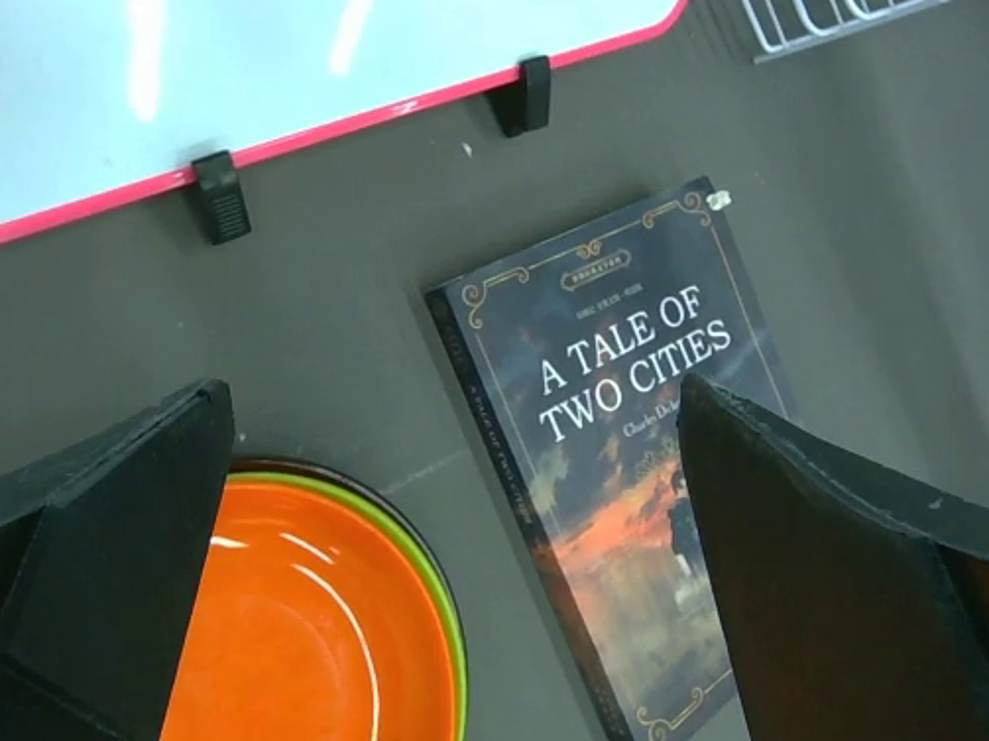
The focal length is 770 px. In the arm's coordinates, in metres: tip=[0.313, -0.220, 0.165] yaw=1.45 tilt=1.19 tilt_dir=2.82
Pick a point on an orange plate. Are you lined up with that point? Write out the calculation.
Orange plate: at (315, 665)
Where the gripper would land if lowered vertically: (273, 451)
Gap right in the image ≈ 0.017 m
Gap up in the image ≈ -0.071 m
Image right, in the arm's axes = (cos(yaw), sin(yaw)) = (cos(1.45), sin(1.45)) = (0.121, 0.993)
Image up, in the arm's axes = (-sin(yaw), cos(yaw)) = (-0.993, 0.121)
Move = gap right × image right + gap up × image up = 0.017 × (0.121, 0.993) + (-0.071) × (-0.993, 0.121) = (0.073, 0.008) m
Target = tip + move = (0.313, -0.220) + (0.073, 0.008) = (0.386, -0.212) m
Length of the move = √(0.073² + 0.008²) = 0.073 m
Lined up (within 0.02 m)? 0.073 ≥ 0.02, so no
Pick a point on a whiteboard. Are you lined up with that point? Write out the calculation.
Whiteboard: at (58, 12)
Where the gripper would land if lowered vertically: (273, 451)
Gap right in the image ≈ -0.084 m
Gap up in the image ≈ 0.113 m
Image right, in the arm's axes = (cos(yaw), sin(yaw)) = (cos(1.45), sin(1.45)) = (0.121, 0.993)
Image up, in the arm's axes = (-sin(yaw), cos(yaw)) = (-0.993, 0.121)
Move = gap right × image right + gap up × image up = -0.084 × (0.121, 0.993) + 0.113 × (-0.993, 0.121) = (-0.122, -0.070) m
Target = tip + move = (0.313, -0.220) + (-0.122, -0.070) = (0.191, -0.290) m
Length of the move = √((-0.122)² + (-0.070)²) = 0.141 m
Lined up (within 0.02 m)? 0.141 ≥ 0.02, so no
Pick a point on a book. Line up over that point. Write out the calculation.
Book: at (575, 337)
Where the gripper would land if lowered vertically: (273, 451)
Gap right in the image ≈ 0.119 m
Gap up in the image ≈ 0.050 m
Image right, in the arm's axes = (cos(yaw), sin(yaw)) = (cos(1.45), sin(1.45)) = (0.121, 0.993)
Image up, in the arm's axes = (-sin(yaw), cos(yaw)) = (-0.993, 0.121)
Move = gap right × image right + gap up × image up = 0.119 × (0.121, 0.993) + 0.050 × (-0.993, 0.121) = (-0.035, 0.124) m
Target = tip + move = (0.313, -0.220) + (-0.035, 0.124) = (0.278, -0.096) m
Length of the move = √((-0.035)² + 0.124²) = 0.129 m
Lined up before the move (within 0.02 m)? 0.129 ≥ 0.02, so no
